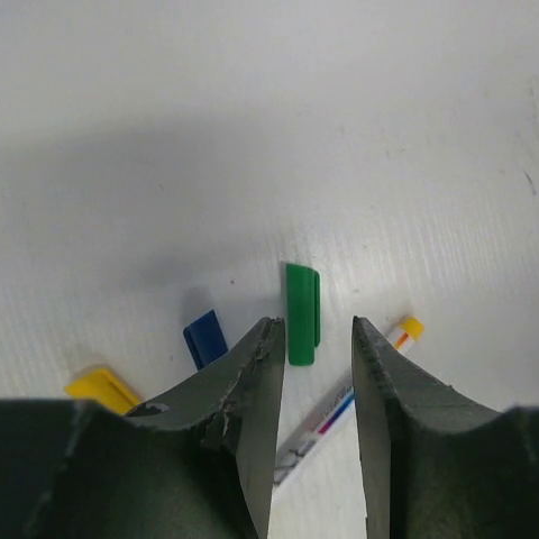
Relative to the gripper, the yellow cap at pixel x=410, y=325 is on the right.
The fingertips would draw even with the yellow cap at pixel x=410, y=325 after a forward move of 24 mm.
